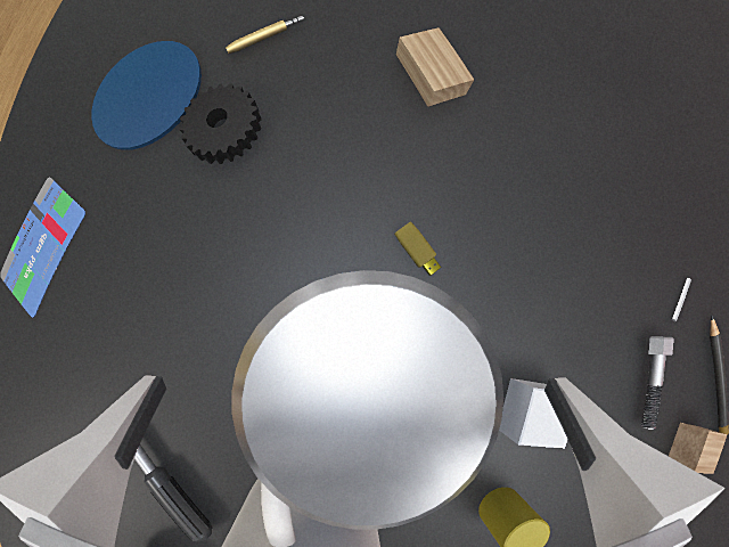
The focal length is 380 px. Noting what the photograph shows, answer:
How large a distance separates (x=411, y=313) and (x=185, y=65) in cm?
22.8

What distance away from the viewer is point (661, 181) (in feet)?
0.727

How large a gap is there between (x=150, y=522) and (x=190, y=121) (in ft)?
0.836

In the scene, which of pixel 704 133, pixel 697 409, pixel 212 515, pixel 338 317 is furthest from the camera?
pixel 704 133

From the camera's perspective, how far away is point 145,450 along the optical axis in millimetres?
187

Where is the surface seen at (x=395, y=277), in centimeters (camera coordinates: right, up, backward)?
(0.8, -0.1, -9.6)

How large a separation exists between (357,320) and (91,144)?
0.780ft

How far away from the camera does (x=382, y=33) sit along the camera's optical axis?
21.8 cm

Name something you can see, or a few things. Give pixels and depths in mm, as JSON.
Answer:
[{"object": "gear", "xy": [227, 135], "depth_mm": 192}, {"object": "can", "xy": [367, 399], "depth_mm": 90}, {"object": "block", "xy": [531, 416], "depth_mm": 170}, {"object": "screwdriver", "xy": [173, 499], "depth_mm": 171}, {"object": "plug", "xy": [417, 247], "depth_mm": 200}, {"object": "cylinder", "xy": [513, 520], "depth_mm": 159}]

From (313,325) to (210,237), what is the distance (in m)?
0.137

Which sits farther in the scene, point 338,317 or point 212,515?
point 212,515

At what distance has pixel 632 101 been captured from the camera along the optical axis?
22.7 centimetres

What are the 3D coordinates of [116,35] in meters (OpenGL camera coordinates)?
(-0.194, 0.186, -0.210)

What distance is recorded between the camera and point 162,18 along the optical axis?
0.698 ft

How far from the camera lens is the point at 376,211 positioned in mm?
207

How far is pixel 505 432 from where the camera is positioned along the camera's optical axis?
18.7 cm

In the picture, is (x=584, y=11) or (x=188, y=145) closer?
(x=188, y=145)

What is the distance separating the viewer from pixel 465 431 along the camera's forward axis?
0.091 m
